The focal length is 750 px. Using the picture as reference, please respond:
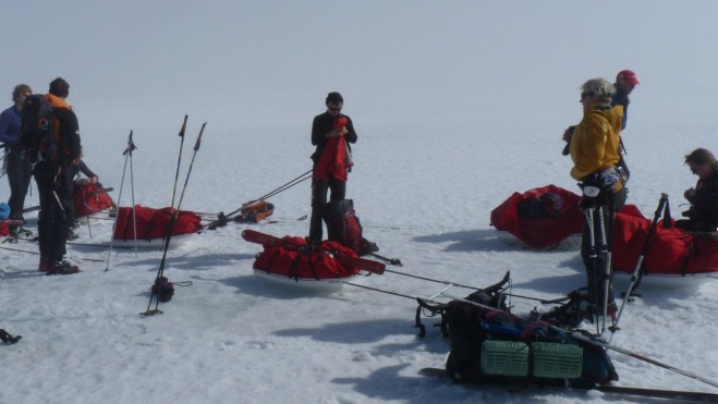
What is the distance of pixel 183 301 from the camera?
606 cm

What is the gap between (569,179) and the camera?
14464 millimetres

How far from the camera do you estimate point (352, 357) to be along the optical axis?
4.73m

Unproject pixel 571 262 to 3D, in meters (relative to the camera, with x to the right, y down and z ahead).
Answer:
(1.97, 0.57, 7.16)

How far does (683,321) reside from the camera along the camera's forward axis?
5.34 metres

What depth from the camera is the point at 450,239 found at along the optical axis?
334 inches

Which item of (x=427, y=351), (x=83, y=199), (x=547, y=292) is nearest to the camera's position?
(x=427, y=351)

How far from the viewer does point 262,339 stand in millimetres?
5128

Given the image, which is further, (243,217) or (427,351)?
(243,217)

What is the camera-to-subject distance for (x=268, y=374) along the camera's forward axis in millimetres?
4475

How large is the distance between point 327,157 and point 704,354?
3647mm

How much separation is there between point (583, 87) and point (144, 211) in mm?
4716

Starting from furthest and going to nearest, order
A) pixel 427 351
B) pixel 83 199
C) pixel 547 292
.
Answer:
pixel 83 199
pixel 547 292
pixel 427 351

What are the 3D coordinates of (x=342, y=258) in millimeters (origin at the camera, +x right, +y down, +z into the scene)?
(-134, 457, 6092)

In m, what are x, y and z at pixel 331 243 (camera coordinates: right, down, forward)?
(-0.23, 0.35, 6.30)

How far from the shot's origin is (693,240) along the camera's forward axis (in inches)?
239

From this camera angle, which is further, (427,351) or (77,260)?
(77,260)

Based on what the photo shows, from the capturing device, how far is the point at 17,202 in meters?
9.04

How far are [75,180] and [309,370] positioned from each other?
632 cm

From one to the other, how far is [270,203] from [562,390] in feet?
22.9

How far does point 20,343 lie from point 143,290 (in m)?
1.35

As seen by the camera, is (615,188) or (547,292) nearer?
(615,188)

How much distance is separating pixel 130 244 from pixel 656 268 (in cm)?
505
